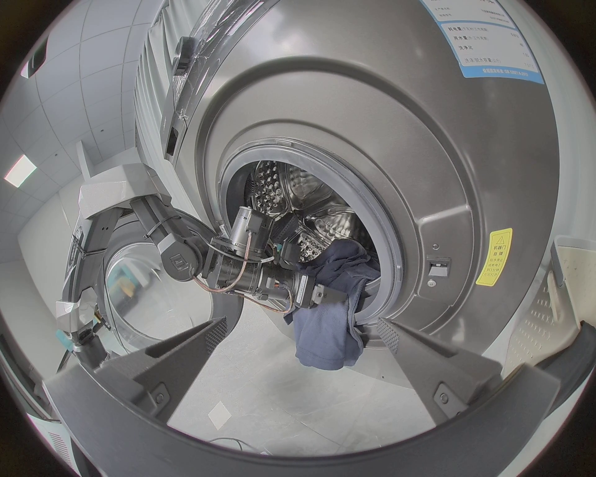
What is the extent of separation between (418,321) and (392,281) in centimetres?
7.8

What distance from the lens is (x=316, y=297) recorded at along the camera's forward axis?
8.95 inches

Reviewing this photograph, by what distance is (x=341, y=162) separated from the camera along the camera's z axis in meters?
0.121

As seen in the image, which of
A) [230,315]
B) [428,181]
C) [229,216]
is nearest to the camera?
[428,181]

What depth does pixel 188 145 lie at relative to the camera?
22.6 centimetres

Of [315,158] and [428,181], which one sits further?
[315,158]

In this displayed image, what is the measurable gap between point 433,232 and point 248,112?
0.684 ft

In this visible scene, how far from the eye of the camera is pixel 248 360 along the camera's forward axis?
56.4cm

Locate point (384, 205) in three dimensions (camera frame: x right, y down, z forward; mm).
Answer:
(70, -26, 120)

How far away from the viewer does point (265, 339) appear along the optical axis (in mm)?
638

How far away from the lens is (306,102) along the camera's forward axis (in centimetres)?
10.5

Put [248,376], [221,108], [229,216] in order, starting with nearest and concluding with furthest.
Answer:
[221,108]
[229,216]
[248,376]

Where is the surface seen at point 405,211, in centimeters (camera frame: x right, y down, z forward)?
(8.5, -2.1, 11.3)

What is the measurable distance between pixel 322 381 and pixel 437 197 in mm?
585

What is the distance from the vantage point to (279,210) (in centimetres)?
58.7

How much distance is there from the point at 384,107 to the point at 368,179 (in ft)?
0.179

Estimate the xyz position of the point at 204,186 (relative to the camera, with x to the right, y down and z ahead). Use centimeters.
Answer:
(-19.2, -10.7, 29.3)

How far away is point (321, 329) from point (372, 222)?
20.8 cm

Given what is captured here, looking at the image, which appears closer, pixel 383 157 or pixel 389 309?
pixel 383 157

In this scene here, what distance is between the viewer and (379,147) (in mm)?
97

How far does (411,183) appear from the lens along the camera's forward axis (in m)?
0.097

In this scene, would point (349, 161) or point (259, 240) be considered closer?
point (349, 161)

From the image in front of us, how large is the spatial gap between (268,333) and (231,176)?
0.691m
